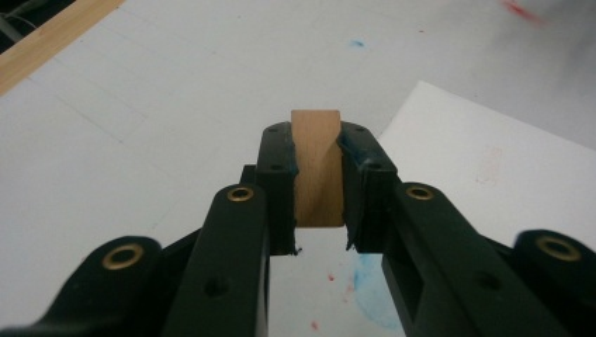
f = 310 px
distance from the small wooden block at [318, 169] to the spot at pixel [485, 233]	15 centimeters.
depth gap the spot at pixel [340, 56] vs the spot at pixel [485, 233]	8 centimeters.
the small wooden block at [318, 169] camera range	10 centimeters.
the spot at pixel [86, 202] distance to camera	24 centimeters.
